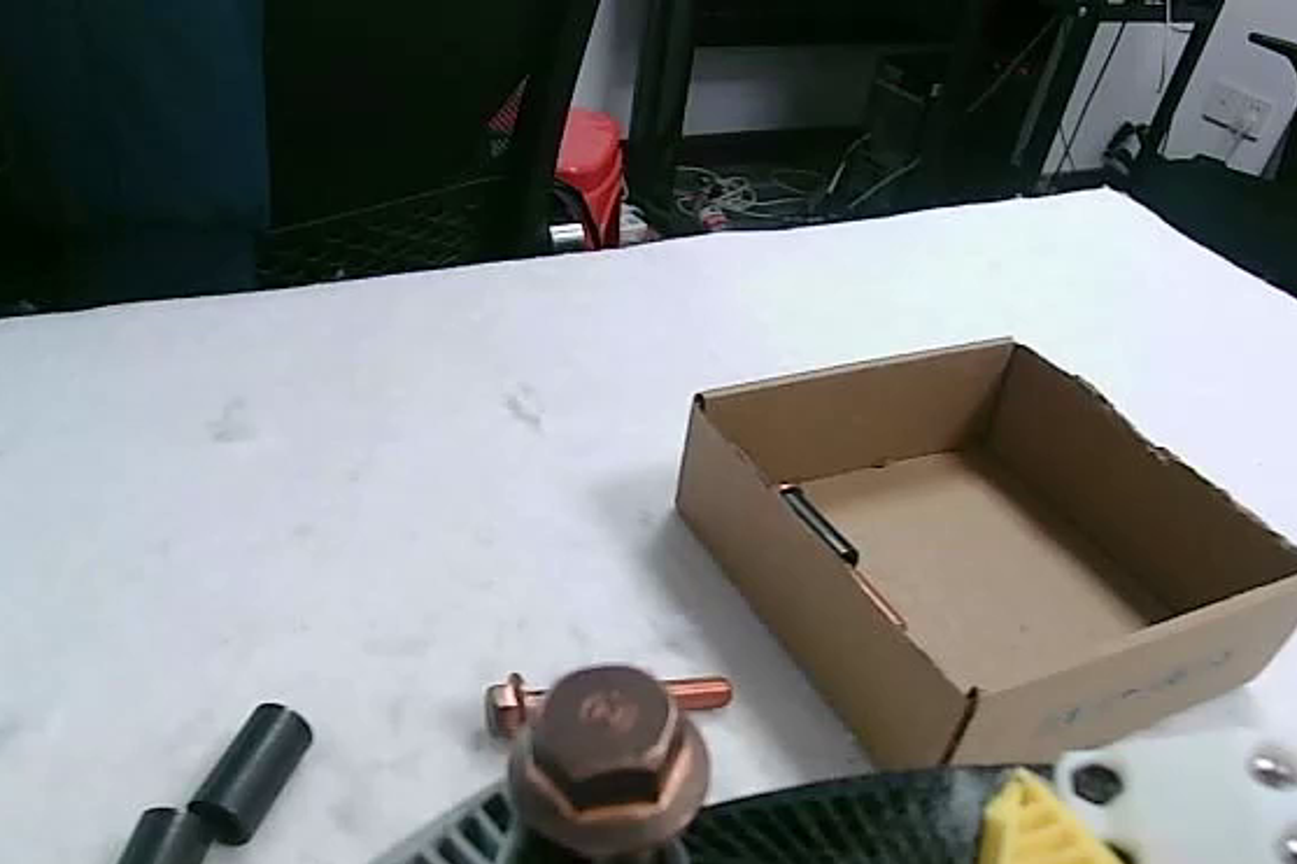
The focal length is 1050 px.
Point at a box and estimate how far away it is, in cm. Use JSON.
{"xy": [1044, 588], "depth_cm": 38.6}
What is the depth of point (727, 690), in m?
0.321
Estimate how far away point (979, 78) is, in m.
1.982
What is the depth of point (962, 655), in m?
0.354
